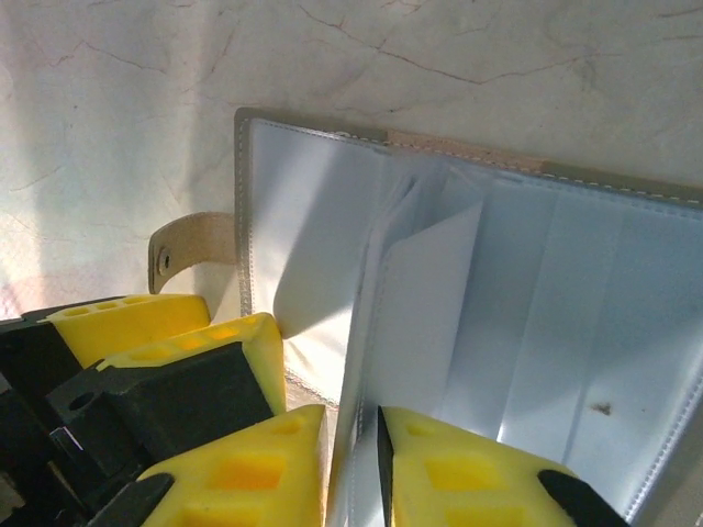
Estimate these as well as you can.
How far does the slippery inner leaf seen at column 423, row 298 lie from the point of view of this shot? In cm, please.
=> 10.6 cm.
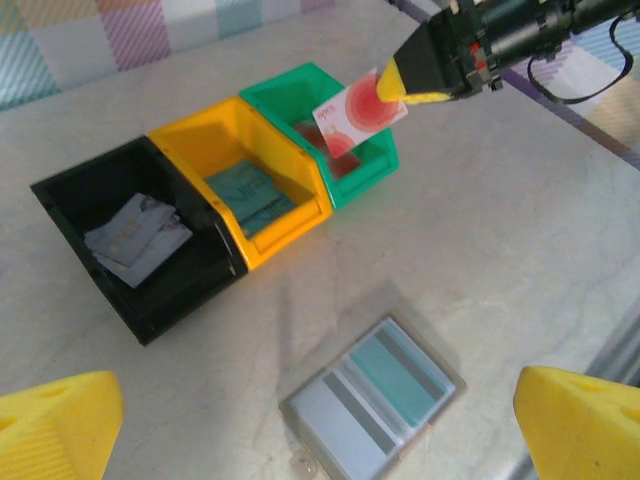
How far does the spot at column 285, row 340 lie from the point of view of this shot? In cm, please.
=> 39.6 cm.
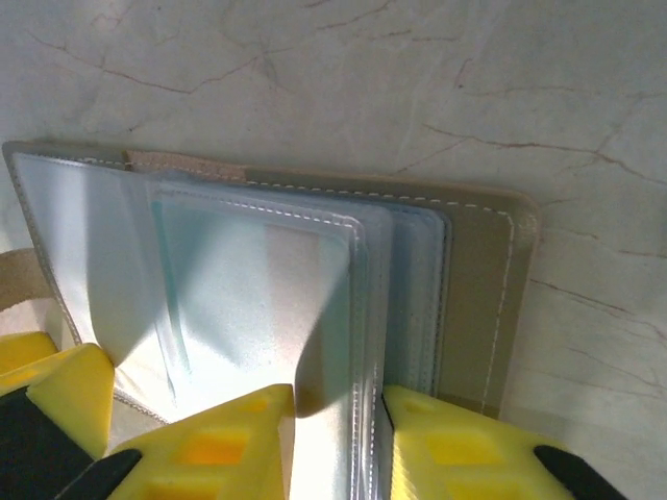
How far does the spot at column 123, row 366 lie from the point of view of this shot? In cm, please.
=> 15.1 cm.
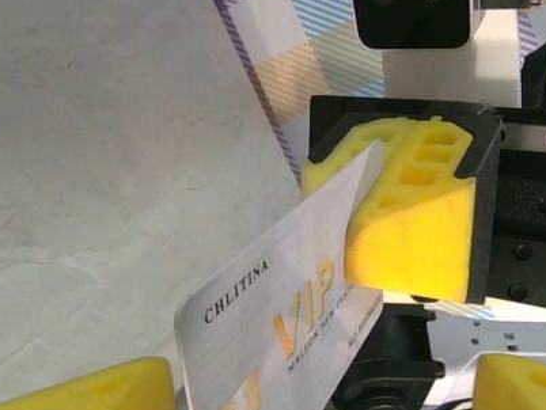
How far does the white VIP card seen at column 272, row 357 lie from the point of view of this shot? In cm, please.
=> 10.0 cm.
